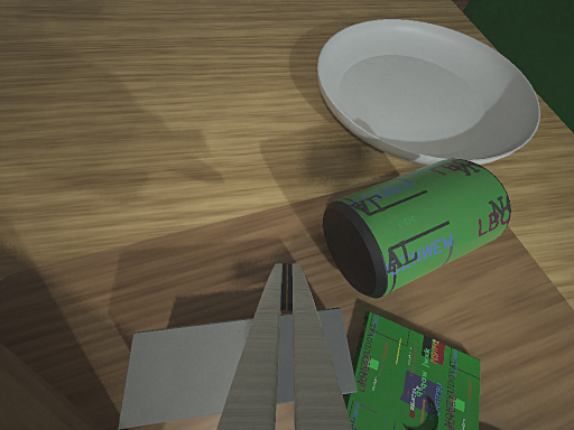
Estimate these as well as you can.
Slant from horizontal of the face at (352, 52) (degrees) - 27 deg
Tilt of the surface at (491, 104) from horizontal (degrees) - 21 deg
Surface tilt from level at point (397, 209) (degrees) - 8 deg
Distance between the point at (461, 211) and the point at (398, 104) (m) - 0.20 m
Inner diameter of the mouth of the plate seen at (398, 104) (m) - 0.25 m
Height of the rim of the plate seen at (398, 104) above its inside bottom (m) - 0.03 m
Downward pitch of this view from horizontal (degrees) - 65 deg
